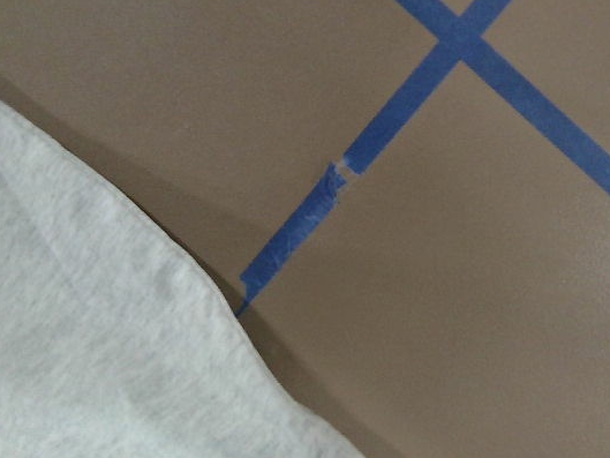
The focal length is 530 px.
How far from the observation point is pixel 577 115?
19.2cm

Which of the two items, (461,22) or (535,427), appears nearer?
(461,22)

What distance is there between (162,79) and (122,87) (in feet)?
0.050

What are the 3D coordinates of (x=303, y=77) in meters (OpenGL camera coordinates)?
(0.000, 0.055, -0.194)

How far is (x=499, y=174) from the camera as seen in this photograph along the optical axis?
0.196 metres

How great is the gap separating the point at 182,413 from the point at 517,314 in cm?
13.0

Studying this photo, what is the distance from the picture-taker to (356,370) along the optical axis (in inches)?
8.26

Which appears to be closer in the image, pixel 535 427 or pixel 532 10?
pixel 532 10

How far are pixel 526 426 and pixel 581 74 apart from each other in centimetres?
13.5

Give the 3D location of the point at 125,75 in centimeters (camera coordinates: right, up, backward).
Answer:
(-6.7, 5.7, -19.7)

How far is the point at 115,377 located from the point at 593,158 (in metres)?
0.192

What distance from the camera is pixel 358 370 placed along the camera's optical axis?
0.210 metres

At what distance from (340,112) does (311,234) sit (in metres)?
0.047

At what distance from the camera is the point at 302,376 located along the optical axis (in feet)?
0.693

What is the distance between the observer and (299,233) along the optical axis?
203 millimetres

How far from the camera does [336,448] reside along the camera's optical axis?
0.178m

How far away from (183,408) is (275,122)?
0.356ft

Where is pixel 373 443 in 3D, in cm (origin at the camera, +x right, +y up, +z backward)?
(2.7, -8.6, -21.4)

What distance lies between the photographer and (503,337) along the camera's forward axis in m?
0.205

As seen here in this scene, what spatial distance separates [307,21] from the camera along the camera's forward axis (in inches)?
7.53
